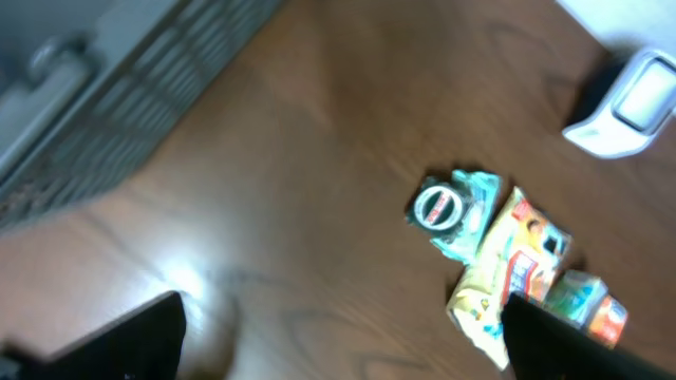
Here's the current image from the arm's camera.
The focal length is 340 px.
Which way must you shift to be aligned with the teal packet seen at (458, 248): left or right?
right
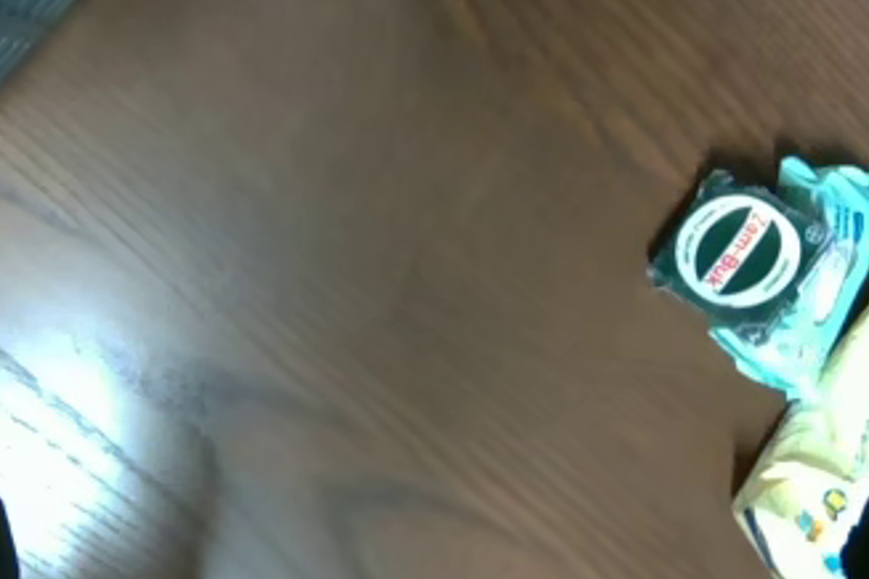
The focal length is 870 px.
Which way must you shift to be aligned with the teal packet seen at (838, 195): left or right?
right
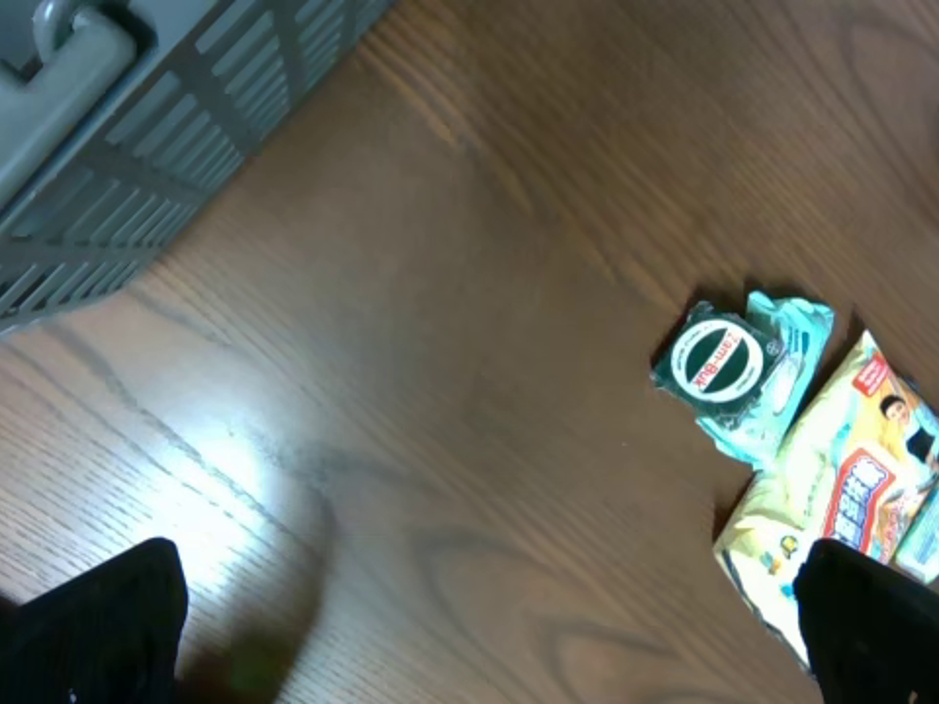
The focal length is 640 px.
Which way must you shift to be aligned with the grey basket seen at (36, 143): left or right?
left
